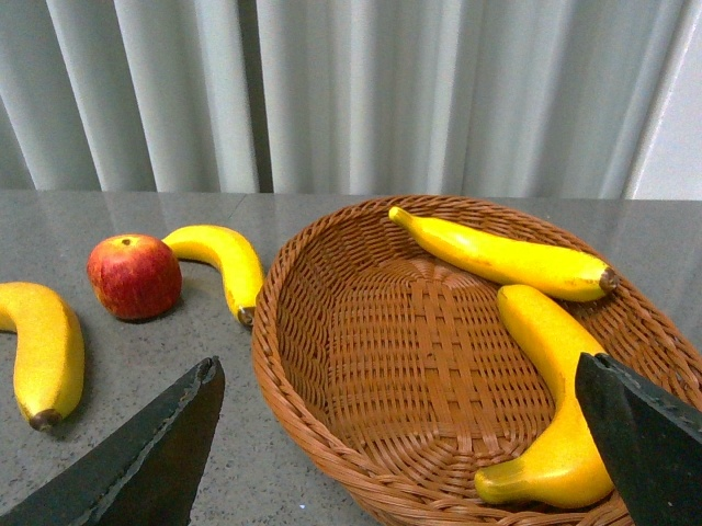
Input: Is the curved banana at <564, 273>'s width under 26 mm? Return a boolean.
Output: false
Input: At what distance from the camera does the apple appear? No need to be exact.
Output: 348 mm
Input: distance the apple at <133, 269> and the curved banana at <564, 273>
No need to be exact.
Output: 333 mm
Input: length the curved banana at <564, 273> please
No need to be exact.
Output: 179 mm
